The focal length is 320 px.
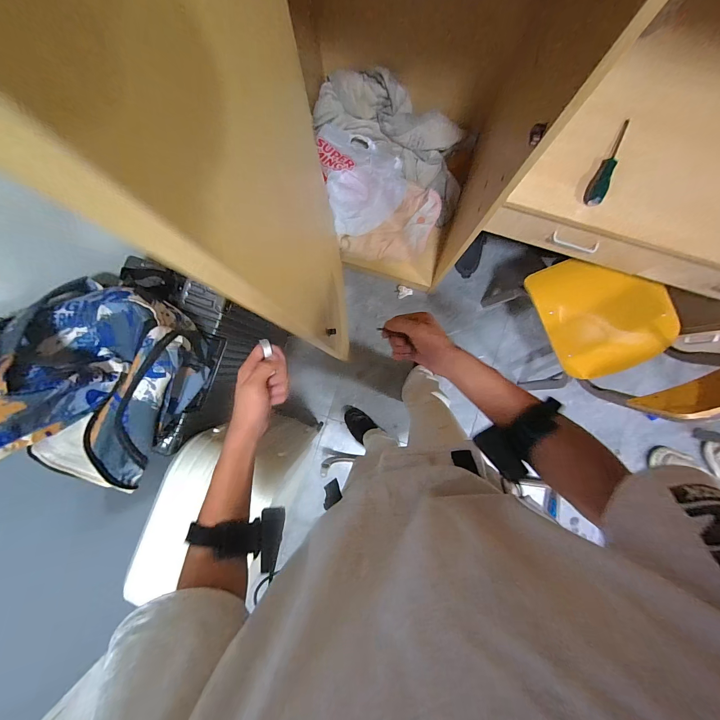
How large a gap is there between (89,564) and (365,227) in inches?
53.54

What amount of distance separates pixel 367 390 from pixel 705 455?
4.270 feet

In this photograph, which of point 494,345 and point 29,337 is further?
point 494,345

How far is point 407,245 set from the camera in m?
1.177

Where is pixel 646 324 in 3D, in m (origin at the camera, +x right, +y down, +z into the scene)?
(0.863, -0.108, 0.970)

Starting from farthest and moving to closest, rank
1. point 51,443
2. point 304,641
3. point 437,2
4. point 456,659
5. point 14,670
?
point 437,2
point 14,670
point 51,443
point 304,641
point 456,659

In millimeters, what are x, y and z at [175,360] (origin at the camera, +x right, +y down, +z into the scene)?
(-328, 0, 572)

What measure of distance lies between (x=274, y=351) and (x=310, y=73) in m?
1.136

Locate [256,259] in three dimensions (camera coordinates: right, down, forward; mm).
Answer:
(-214, -208, 668)

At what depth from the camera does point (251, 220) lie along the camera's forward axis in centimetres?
62.7

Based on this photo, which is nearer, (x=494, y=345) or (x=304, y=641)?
(x=304, y=641)

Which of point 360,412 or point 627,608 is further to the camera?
point 360,412

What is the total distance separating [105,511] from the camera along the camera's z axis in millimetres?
1060

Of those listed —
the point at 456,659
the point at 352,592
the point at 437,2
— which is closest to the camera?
the point at 456,659

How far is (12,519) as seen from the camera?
2.748 ft

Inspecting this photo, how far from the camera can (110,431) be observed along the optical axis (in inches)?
21.01

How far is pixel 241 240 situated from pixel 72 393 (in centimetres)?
39.1

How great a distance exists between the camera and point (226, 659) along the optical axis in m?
0.252

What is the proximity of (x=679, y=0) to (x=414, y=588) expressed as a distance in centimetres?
103.5

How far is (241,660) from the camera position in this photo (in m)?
0.252

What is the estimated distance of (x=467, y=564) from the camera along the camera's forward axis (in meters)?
0.252

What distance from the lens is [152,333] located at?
22.19 inches

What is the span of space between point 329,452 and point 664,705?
3.985 feet
